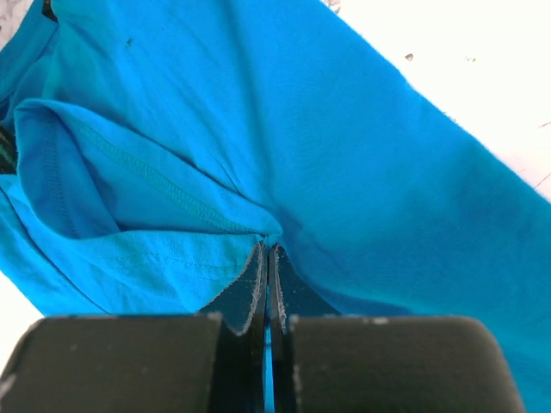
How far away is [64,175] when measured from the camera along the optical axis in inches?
7.16

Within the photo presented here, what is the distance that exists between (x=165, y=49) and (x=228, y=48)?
30mm

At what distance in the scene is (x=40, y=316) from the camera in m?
0.22

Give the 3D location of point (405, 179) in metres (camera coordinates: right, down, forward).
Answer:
(0.053, -0.011, 0.136)

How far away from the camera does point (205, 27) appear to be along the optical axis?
0.475ft

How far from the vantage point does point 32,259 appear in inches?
8.12

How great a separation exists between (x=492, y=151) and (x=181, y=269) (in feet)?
0.49

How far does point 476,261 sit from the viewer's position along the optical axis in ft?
0.44

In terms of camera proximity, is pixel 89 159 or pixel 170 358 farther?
pixel 89 159

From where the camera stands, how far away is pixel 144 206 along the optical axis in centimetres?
17.4

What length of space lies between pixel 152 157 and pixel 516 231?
162 millimetres

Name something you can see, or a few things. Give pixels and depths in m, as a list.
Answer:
- sleeve hem [146,177]: 0.170 m

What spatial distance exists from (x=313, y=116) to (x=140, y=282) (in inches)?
4.89

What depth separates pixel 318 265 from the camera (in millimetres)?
152

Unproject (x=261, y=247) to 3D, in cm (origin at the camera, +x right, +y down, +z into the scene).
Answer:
(-0.5, 1.7, 14.5)

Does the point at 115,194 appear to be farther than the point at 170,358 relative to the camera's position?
Yes

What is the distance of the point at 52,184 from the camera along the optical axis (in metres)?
0.18
